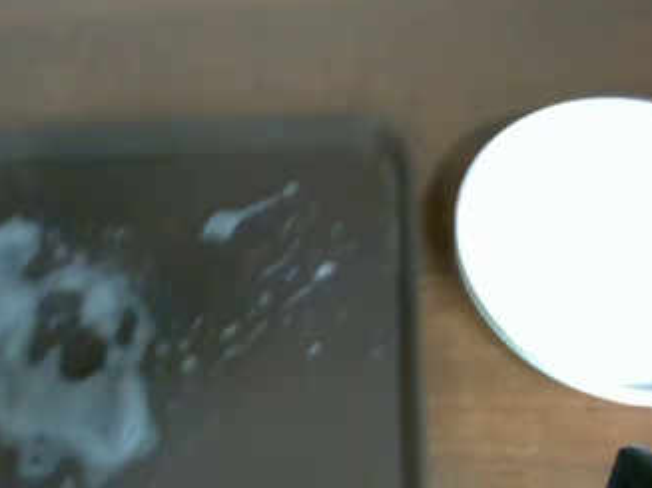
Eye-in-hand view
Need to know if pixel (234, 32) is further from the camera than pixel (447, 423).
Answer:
Yes.
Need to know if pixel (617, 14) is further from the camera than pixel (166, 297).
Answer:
Yes.
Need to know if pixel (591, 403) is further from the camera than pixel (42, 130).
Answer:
No.
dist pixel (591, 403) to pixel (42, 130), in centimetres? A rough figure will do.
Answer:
Approx. 41 cm.
